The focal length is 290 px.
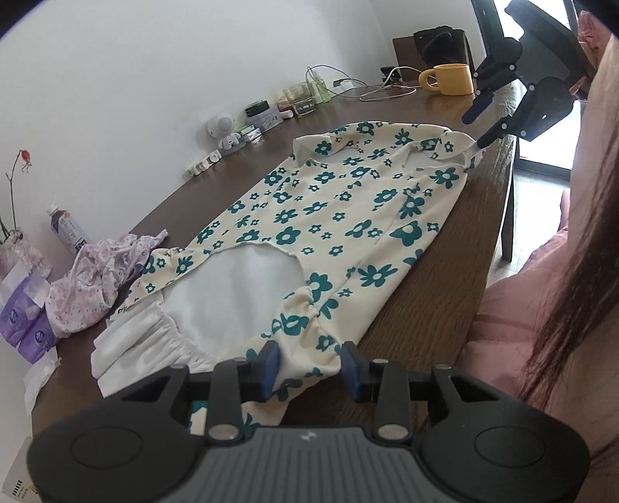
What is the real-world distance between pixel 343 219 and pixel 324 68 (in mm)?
1068

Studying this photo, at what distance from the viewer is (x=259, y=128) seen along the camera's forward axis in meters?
0.83

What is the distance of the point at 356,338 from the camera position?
0.661ft

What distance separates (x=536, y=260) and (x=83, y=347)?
604 mm

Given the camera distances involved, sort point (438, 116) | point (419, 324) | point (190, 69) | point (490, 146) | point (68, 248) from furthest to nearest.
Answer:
point (190, 69) → point (68, 248) → point (438, 116) → point (490, 146) → point (419, 324)

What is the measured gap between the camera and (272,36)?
795 mm

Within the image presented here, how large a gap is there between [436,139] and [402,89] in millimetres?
531

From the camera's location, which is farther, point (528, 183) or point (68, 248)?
point (528, 183)

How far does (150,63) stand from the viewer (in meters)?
0.56

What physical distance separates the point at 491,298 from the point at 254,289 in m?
0.22

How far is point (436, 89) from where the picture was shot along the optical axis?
57.5 centimetres

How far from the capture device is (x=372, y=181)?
0.34 metres

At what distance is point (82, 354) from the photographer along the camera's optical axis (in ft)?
1.11

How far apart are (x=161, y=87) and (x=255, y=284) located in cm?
75.8

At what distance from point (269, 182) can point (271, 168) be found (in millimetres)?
97

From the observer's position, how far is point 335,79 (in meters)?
0.99

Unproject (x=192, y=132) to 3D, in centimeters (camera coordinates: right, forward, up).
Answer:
(-35.5, 74.1, 44.9)

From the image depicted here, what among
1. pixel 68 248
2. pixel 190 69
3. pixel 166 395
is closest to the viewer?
pixel 166 395

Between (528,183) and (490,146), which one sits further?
(528,183)

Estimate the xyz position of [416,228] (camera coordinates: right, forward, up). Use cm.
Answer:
(9.9, 25.1, 4.8)

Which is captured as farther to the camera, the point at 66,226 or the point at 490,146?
the point at 66,226

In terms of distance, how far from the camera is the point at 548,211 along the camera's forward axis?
1068mm

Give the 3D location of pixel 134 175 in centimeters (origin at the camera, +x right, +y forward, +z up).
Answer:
(-48.7, 65.5, 29.0)
